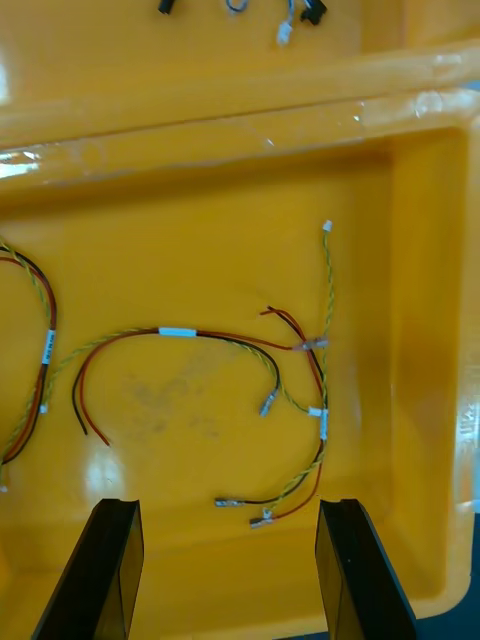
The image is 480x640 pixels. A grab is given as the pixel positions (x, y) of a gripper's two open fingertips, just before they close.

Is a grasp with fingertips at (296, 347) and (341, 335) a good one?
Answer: No

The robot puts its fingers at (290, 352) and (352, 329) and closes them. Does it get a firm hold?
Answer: No

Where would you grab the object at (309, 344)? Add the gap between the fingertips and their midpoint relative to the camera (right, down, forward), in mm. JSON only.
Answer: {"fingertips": [[312, 321], [319, 362]], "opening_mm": 29, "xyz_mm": [54, 14, 254]}

